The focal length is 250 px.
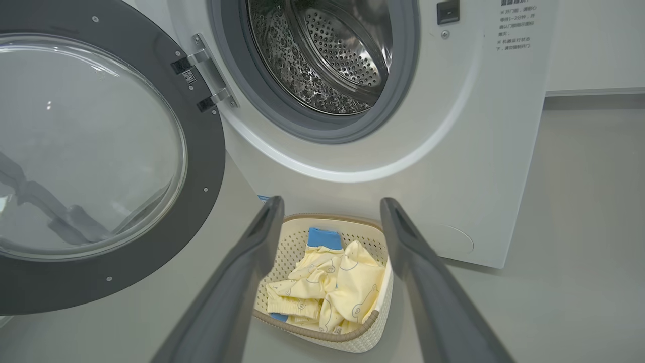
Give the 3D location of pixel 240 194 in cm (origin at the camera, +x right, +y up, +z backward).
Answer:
(-28.9, -5.6, -91.1)

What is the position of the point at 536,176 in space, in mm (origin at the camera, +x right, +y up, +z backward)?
(539, 6, -595)

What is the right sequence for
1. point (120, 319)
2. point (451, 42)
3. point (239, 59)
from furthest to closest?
point (120, 319) > point (239, 59) > point (451, 42)

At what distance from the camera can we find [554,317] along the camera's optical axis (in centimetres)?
37.5

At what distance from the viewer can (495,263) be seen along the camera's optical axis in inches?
16.89

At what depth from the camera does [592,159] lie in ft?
1.91

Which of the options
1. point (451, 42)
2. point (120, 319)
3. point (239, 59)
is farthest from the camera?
point (120, 319)

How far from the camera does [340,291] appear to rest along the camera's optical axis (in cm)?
40.0

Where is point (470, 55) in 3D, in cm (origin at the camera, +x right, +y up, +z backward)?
(15.5, 12.7, -24.9)

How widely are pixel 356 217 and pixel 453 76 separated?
0.32m

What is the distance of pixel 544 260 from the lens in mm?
445

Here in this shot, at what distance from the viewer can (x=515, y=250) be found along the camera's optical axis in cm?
47.6

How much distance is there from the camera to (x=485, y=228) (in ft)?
1.25

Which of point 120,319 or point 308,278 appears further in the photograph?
point 120,319

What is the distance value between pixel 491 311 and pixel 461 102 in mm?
365

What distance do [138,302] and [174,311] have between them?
0.15 metres

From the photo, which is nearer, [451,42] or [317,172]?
[451,42]

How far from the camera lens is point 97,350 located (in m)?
0.59

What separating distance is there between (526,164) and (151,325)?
0.82 meters

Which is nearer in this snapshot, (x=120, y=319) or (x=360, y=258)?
(x=360, y=258)

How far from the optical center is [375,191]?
435mm

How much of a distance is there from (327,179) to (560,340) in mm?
445

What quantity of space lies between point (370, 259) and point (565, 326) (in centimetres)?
31.6
